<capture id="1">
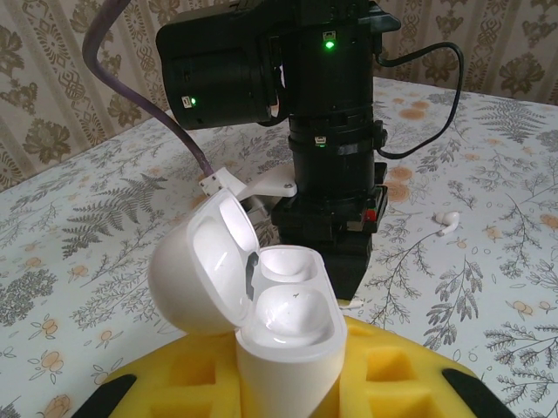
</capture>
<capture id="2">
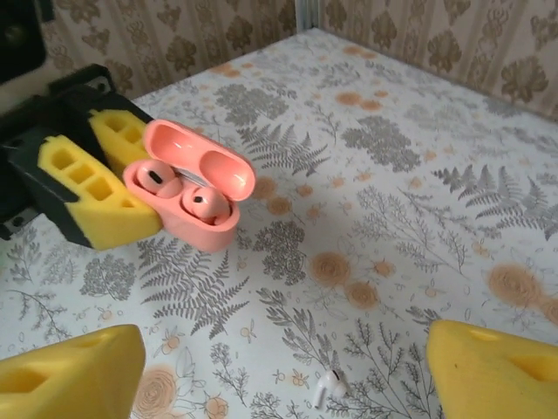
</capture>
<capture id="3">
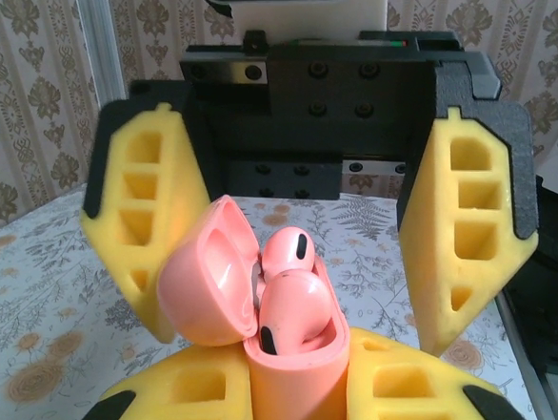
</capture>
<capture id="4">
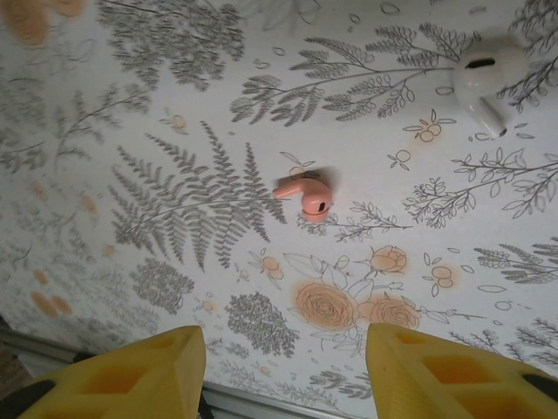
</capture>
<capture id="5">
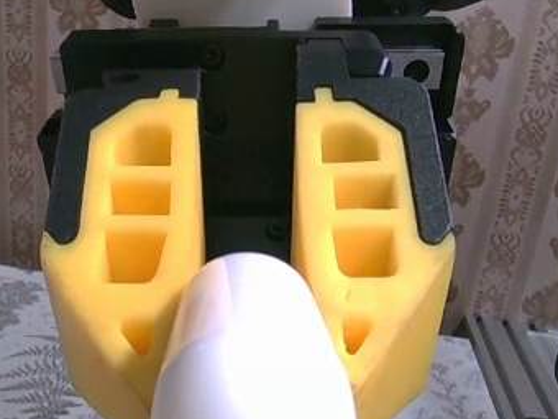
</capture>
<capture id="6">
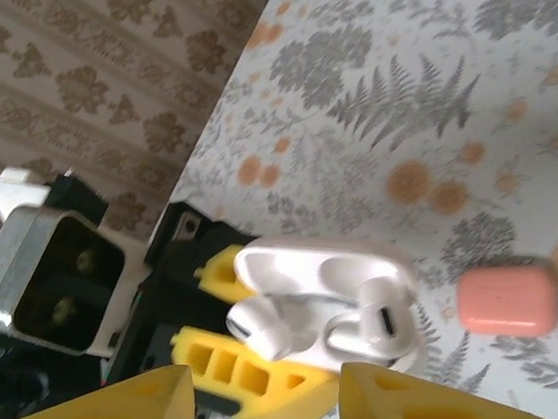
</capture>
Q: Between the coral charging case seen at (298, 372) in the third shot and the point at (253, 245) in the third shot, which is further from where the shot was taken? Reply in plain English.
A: Given the point at (253, 245) in the third shot and the coral charging case seen at (298, 372) in the third shot, the farther one from the lens is the point at (253, 245) in the third shot.
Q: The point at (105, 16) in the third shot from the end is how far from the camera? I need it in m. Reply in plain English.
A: Measured from the camera, the point at (105, 16) in the third shot from the end is 0.175 meters away.
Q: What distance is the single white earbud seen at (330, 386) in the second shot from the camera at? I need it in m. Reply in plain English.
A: The single white earbud seen at (330, 386) in the second shot is at a depth of 0.265 meters.
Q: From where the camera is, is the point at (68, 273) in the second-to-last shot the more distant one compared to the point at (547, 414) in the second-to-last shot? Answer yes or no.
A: no
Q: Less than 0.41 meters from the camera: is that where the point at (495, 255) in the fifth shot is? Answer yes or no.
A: no
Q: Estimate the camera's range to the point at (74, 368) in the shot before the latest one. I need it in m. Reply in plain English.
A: The distance between the camera and the point at (74, 368) in the shot before the latest one comes out to 0.102 meters.
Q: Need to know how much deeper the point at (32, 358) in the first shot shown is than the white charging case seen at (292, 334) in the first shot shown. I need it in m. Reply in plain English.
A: Measured from the camera, the point at (32, 358) in the first shot shown sits behind the white charging case seen at (292, 334) in the first shot shown by 0.211 meters.
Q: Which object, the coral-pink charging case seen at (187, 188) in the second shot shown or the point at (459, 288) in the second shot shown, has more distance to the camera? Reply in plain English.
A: Of the pair the coral-pink charging case seen at (187, 188) in the second shot shown and the point at (459, 288) in the second shot shown, the one farther out is the point at (459, 288) in the second shot shown.
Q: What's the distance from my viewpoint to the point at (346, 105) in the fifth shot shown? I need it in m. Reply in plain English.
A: The point at (346, 105) in the fifth shot shown lies at roughly 0.125 meters from the camera.
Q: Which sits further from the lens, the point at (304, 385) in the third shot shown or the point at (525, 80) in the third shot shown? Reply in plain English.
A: Of the point at (525, 80) in the third shot shown and the point at (304, 385) in the third shot shown, the camera is farther from the point at (525, 80) in the third shot shown.
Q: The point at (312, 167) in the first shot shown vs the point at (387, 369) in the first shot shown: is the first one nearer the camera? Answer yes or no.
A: no
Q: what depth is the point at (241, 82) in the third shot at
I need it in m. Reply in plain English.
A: The photo places the point at (241, 82) in the third shot at a depth of 0.132 meters.
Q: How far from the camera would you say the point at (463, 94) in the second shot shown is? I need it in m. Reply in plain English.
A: Measured from the camera, the point at (463, 94) in the second shot shown is 0.537 meters away.
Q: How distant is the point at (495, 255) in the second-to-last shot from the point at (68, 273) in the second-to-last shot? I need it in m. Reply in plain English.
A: The vector from the point at (68, 273) in the second-to-last shot to the point at (495, 255) in the second-to-last shot has a length of 0.675 meters.
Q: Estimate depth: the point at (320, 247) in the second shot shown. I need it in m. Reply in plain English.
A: The estimated depth of the point at (320, 247) in the second shot shown from the camera is 0.369 meters.
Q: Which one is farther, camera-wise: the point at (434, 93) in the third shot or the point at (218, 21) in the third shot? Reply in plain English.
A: Of the point at (434, 93) in the third shot and the point at (218, 21) in the third shot, the more distant from the viewpoint is the point at (218, 21) in the third shot.
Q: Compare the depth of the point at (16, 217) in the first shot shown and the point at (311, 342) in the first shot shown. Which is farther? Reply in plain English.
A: Depth comparison of the point at (16, 217) in the first shot shown and the point at (311, 342) in the first shot shown: the farther is the point at (16, 217) in the first shot shown.
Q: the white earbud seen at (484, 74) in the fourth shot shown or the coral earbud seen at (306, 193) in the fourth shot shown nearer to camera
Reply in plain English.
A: When the white earbud seen at (484, 74) in the fourth shot shown and the coral earbud seen at (306, 193) in the fourth shot shown are compared by distance to the camera, the closer is the white earbud.
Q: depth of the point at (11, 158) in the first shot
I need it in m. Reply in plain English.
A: The range from the camera to the point at (11, 158) in the first shot is 0.493 meters.
